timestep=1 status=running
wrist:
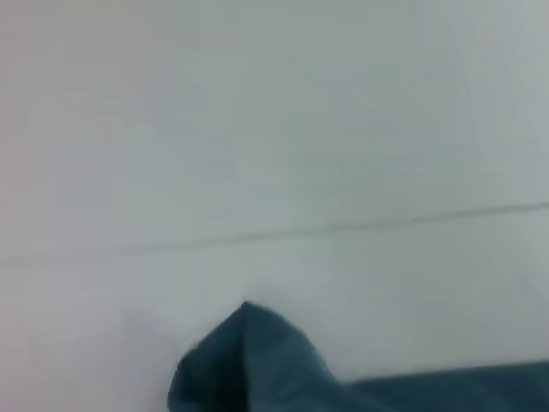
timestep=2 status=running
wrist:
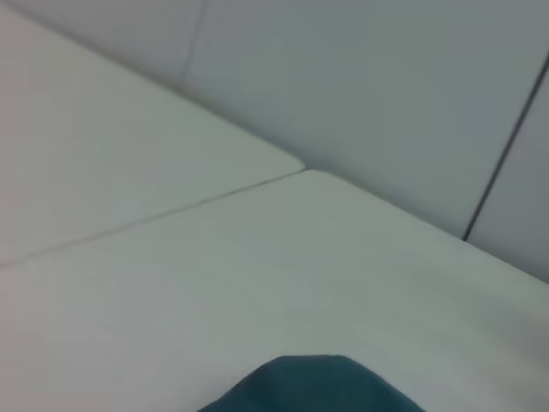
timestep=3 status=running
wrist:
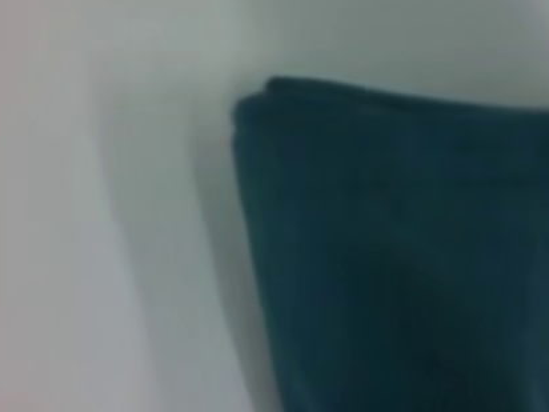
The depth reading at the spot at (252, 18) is 24.8 cm.
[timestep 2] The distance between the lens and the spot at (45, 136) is 70.7 cm.
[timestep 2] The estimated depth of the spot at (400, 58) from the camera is 83.2 cm.
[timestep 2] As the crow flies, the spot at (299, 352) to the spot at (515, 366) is 19.0 cm.
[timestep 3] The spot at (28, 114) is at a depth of 21.7 cm.
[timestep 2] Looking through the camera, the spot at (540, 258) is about 81.1 cm away.
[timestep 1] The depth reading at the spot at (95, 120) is 39.6 cm.
